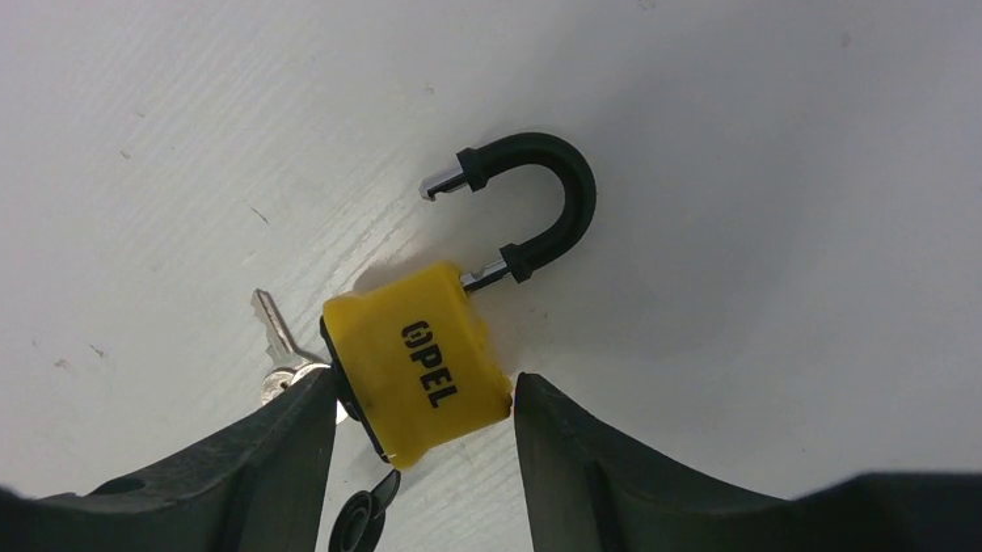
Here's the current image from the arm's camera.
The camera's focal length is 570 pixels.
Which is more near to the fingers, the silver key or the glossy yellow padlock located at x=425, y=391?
glossy yellow padlock
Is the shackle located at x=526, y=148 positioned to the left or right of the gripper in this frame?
right
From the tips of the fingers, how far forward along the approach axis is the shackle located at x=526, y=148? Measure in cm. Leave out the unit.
4.1
